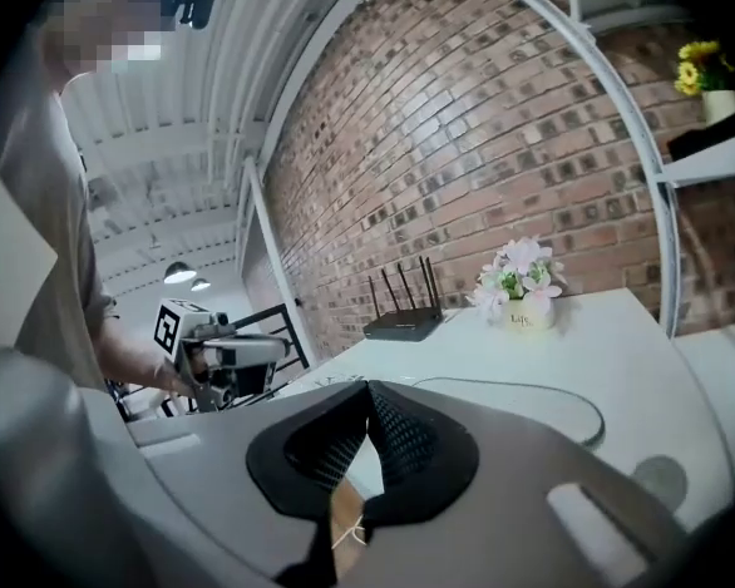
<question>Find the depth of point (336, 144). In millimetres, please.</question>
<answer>approximately 839mm</answer>
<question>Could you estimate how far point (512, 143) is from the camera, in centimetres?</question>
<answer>approximately 35.9cm</answer>
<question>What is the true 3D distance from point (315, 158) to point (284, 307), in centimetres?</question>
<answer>approximately 134.4cm</answer>
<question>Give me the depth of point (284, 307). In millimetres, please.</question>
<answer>approximately 1774mm</answer>
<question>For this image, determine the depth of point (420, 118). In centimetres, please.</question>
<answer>approximately 50.7cm</answer>
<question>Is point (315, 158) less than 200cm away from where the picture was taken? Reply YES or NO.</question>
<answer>YES</answer>
